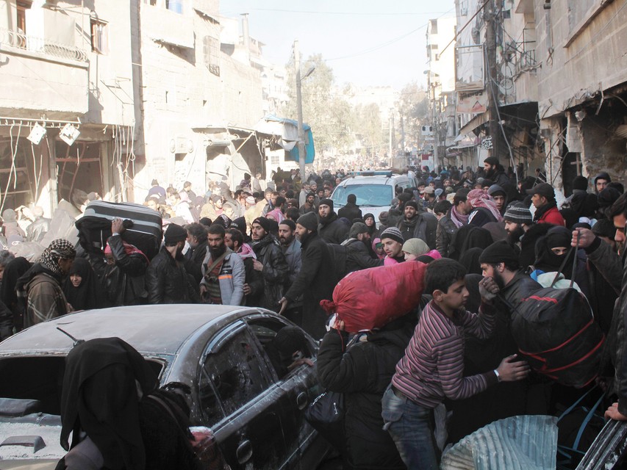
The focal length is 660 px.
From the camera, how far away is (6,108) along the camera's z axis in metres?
13.6

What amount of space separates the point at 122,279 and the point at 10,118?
9.47 meters

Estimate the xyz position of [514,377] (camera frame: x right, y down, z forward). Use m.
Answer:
(1.01, 0.72, 3.34)

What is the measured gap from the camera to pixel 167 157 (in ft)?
76.7

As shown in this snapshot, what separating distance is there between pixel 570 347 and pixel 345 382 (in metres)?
1.13

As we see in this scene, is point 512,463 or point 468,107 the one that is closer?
point 512,463

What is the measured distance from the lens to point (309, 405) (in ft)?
14.2

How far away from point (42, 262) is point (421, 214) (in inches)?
230

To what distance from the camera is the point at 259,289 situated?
6974mm

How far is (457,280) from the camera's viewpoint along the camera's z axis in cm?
323

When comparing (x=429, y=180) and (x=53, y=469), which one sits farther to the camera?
(x=429, y=180)

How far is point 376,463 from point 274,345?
1179 millimetres

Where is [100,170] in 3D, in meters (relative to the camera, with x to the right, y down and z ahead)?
(-6.49, -1.96, 19.98)

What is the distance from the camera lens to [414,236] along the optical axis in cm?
964

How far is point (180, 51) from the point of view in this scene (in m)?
25.0

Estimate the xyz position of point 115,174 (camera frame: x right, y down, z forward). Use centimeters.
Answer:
(-619, -190, 2053)

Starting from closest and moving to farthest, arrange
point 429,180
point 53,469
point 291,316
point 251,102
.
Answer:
point 53,469 < point 291,316 < point 429,180 < point 251,102

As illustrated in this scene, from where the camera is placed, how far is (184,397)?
305 cm

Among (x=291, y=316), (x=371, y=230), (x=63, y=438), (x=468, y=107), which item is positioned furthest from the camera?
(x=468, y=107)

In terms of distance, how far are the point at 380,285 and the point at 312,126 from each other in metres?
57.0

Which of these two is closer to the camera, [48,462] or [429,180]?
[48,462]

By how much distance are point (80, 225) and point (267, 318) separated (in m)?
3.22

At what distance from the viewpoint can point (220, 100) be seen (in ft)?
94.1
